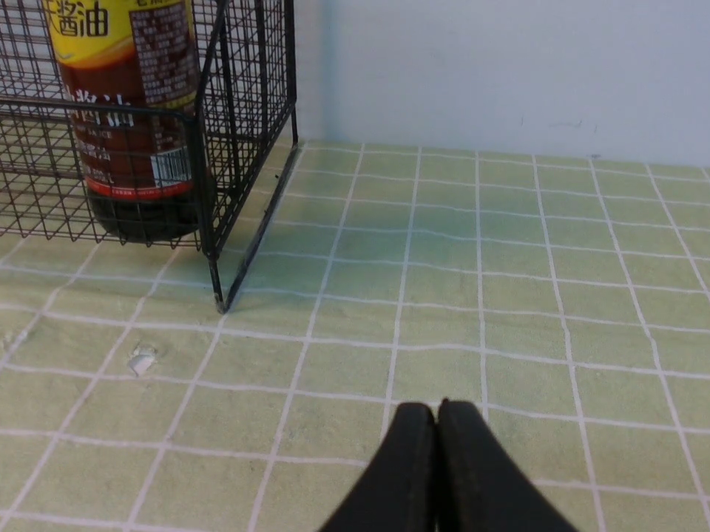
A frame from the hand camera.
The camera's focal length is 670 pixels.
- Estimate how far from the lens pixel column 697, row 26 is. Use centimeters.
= 52.2
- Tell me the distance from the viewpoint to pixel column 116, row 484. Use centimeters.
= 32.2
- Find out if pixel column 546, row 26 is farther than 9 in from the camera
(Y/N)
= Y
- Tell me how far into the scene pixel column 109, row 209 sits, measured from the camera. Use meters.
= 0.398
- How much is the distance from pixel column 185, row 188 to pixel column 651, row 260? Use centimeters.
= 32.3
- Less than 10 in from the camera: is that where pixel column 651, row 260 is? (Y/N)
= N
